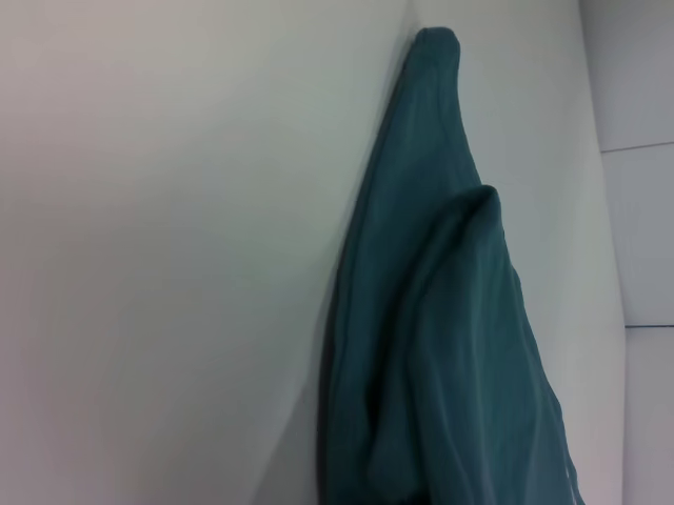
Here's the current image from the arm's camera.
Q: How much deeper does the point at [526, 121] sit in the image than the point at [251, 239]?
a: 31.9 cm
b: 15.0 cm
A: a
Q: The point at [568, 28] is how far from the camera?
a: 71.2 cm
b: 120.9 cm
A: a
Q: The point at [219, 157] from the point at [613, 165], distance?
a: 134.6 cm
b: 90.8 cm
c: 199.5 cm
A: b
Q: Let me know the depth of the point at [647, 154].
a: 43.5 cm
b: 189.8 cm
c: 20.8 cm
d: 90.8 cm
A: d
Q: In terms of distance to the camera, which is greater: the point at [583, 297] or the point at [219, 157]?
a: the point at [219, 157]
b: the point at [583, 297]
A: b
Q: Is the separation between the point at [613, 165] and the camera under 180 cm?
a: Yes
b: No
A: a
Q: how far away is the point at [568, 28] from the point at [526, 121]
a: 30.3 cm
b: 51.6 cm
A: a
